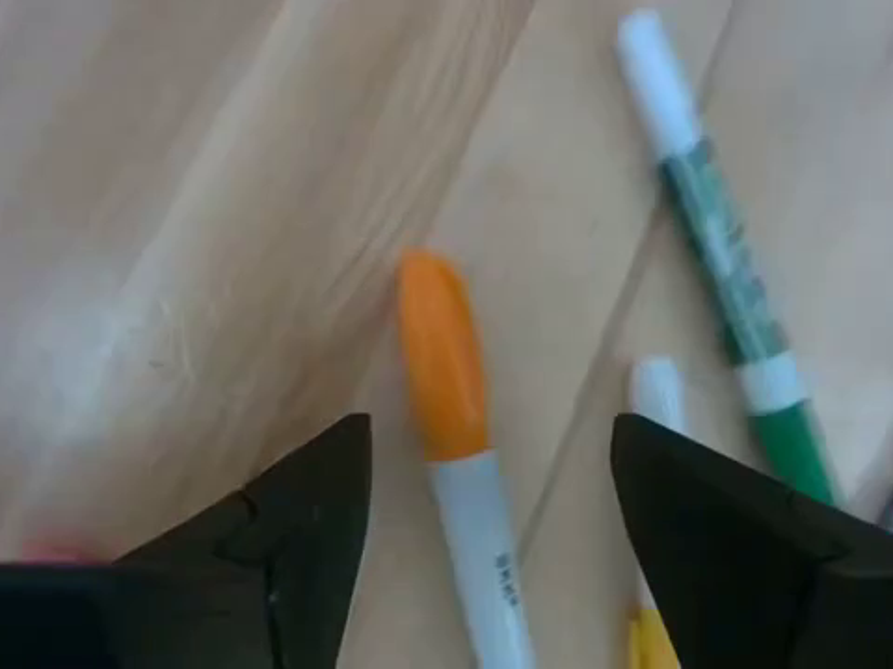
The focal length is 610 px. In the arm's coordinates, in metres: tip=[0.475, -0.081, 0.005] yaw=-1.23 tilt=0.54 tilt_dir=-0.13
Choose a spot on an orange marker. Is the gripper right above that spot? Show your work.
Orange marker: pixel (441, 346)
Where the gripper would land: (491, 444)
Gap right in the picture ≈ -0.009 m
Gap up in the picture ≈ 0.018 m
Picture right, in the arm's axes = (cos(yaw), sin(yaw)) = (cos(-1.23), sin(-1.23)) = (0.334, -0.942)
Picture up, in the arm's axes = (-sin(yaw), cos(yaw)) = (0.942, 0.334)
Move = gap right · picture right + gap up · picture up = -0.009 · (0.334, -0.942) + 0.018 · (0.942, 0.334) = (0.014, 0.014) m
Goal = tip + move = (0.475, -0.081) + (0.014, 0.014) = (0.489, -0.067) m
Length of the move = √(0.014² + 0.014²) = 0.01980 m
Lined up (within 0.02 m)? 0.01980 < 0.02, so yes
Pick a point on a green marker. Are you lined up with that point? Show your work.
Green marker: pixel (776, 398)
Where the gripper would land: (491, 444)
Gap right in the picture ≈ 0.066 m
Gap up in the picture ≈ 0.009 m
Picture right, in the arm's axes = (cos(yaw), sin(yaw)) = (cos(-1.23), sin(-1.23)) = (0.334, -0.942)
Picture up, in the arm's axes = (-sin(yaw), cos(yaw)) = (0.942, 0.334)
Move = gap right · picture right + gap up · picture up = 0.066 · (0.334, -0.942) + 0.009 · (0.942, 0.334) = (0.031, -0.059) m
Goal = tip + move = (0.475, -0.081) + (0.031, -0.059) = (0.506, -0.140) m
Length of the move = √(0.031² + (-0.059)²) = 0.067 m
Lined up (within 0.02 m)? 0.067 ≥ 0.02, so no
